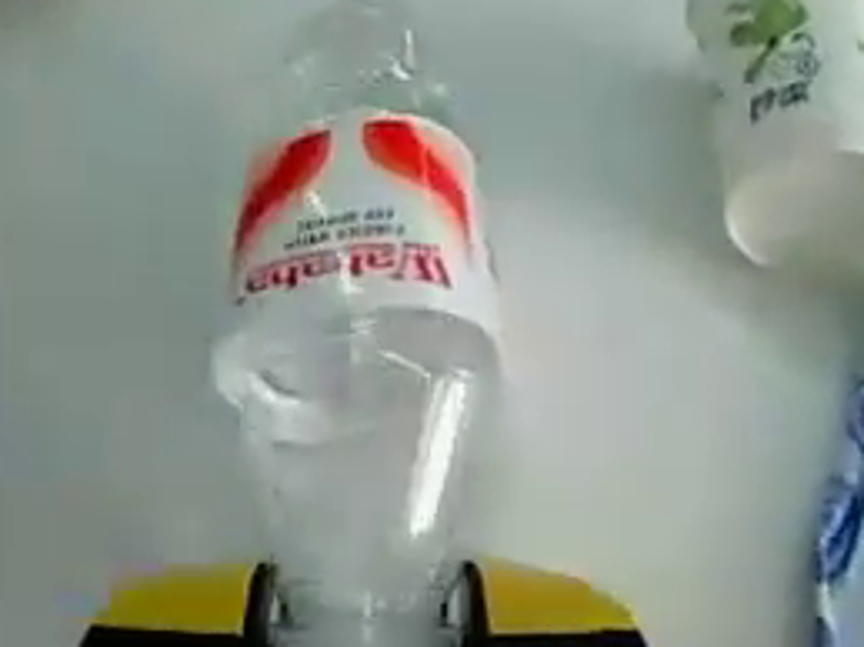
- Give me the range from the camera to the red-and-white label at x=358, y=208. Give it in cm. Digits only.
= 12.6
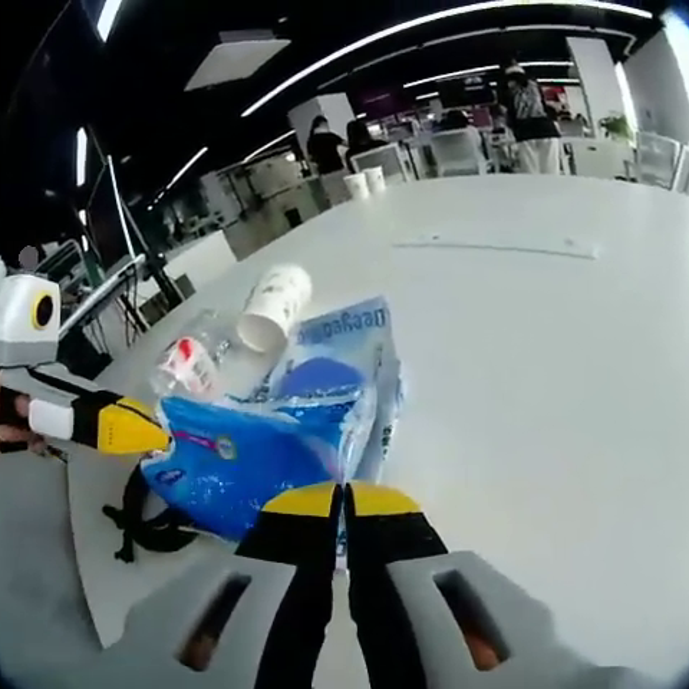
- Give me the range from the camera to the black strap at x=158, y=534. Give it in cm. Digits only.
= 15.7
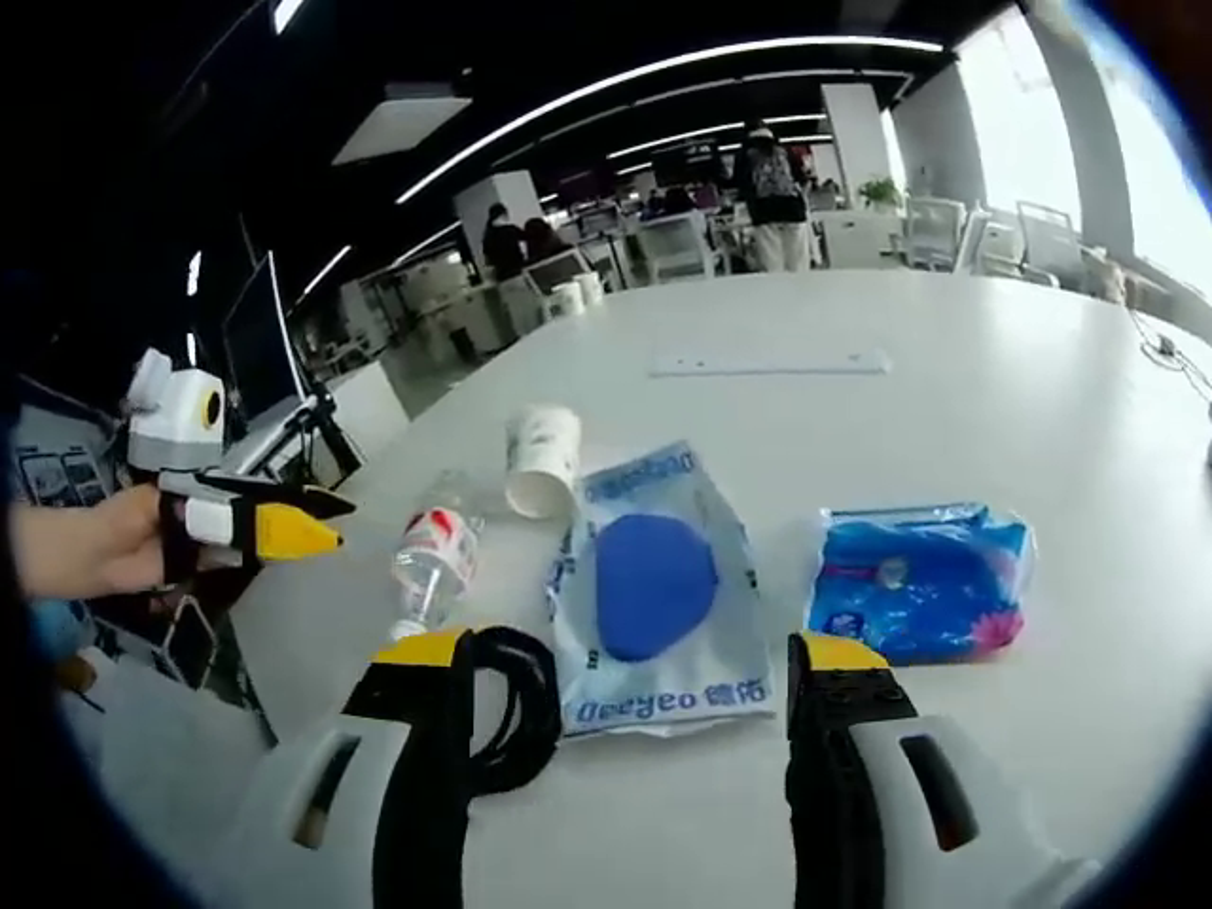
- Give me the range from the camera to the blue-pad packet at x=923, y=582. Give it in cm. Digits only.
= 16.6
